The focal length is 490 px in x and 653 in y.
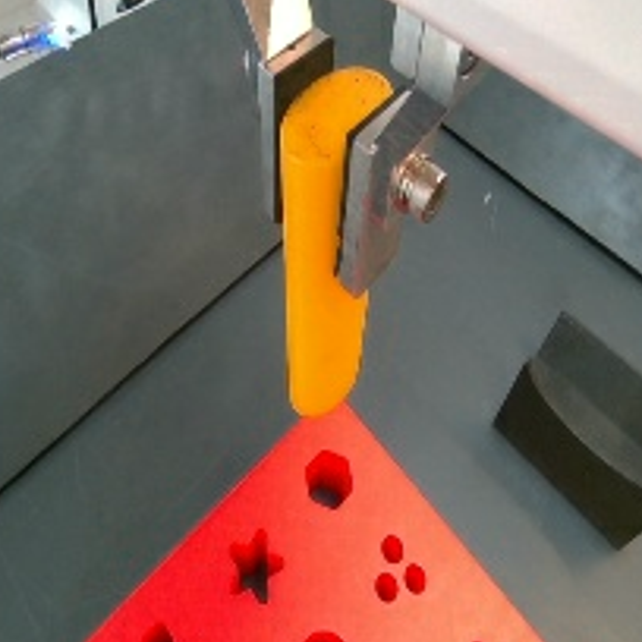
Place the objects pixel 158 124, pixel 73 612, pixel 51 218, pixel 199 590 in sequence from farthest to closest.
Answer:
pixel 158 124, pixel 51 218, pixel 73 612, pixel 199 590

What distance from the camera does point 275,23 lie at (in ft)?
0.406

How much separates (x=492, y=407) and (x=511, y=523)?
82mm

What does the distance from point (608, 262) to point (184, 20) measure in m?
0.481

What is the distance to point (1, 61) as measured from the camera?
1.834ft

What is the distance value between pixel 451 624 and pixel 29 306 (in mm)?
357

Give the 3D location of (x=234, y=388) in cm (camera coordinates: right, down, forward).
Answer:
(-7.9, 4.6, 44.3)

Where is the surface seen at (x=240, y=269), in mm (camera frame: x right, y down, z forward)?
(-82, -39, 497)

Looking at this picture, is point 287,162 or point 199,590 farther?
point 199,590

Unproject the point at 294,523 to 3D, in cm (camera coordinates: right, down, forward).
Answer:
(-1.9, 10.5, 33.8)

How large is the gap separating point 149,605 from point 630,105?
1.065 ft

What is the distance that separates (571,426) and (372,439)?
15.2 cm

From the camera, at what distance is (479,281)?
52.7 cm

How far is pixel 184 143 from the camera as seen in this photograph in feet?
1.482

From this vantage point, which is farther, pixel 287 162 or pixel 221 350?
pixel 221 350

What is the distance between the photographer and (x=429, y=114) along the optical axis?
10.7 cm

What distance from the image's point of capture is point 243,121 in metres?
0.486

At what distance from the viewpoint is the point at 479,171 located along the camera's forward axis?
0.613m

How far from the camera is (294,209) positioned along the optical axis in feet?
0.435

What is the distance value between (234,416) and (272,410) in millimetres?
33

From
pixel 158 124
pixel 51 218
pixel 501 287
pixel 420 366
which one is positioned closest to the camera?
pixel 51 218

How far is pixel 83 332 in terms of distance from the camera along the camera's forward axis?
0.407 metres
